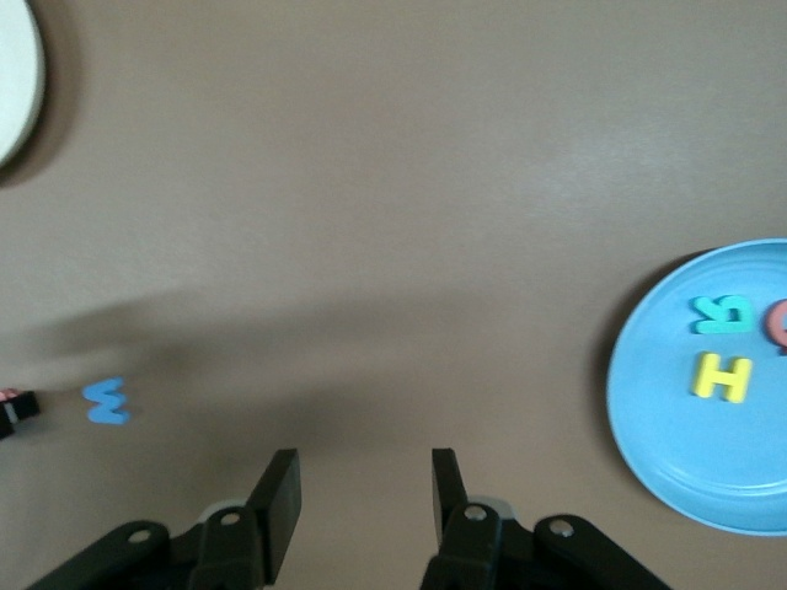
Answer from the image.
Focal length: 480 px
[request] Work out how the tool tip must move in its own frame to touch the teal letter at (716, 315). Give it in cm. Reply in plain English.
[reply] Measured from the fingertips in the gripper frame, the teal letter at (716, 315) lies 23.0 cm right, 2.9 cm up and 15.8 cm forward.
